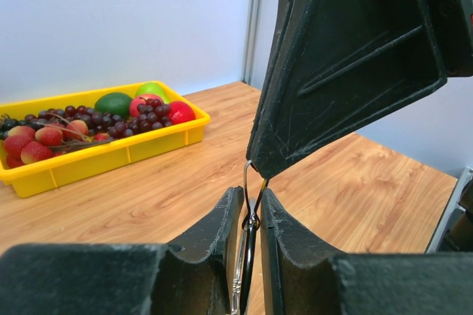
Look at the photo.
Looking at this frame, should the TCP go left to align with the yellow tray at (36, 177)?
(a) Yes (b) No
(a)

